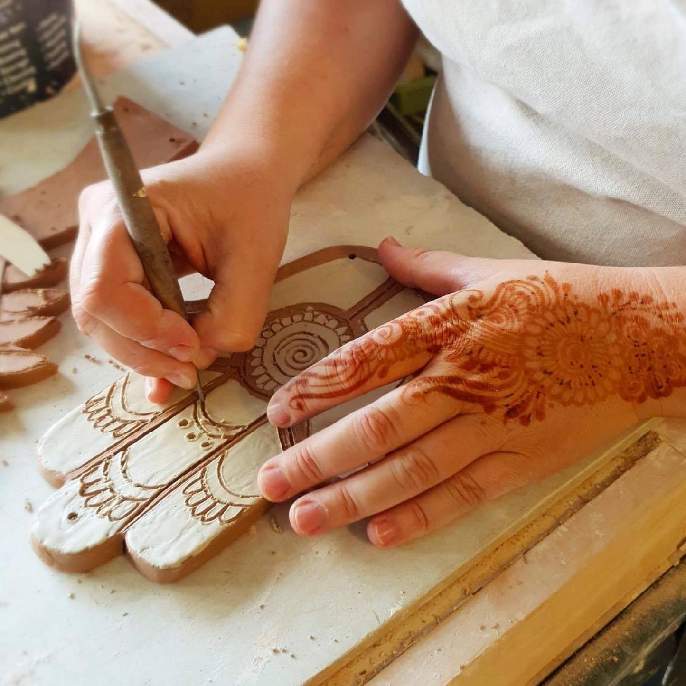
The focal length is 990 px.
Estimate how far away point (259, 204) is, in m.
0.444
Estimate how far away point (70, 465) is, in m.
0.407
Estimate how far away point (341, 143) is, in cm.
52.6
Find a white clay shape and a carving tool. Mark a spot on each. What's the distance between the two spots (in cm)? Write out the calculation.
White clay shape: at (194, 442), depth ~ 41.3 cm
Carving tool: at (134, 198), depth ~ 36.2 cm
Difference in the image plane ~ 9.5 cm
Depth difference = 41.3 - 36.2 = 5.1 cm
Straight-line distance = sqrt(difference in the image plane**2 + depth difference**2) = sqrt(9.5**2 + 5.1**2) = 10.8 cm
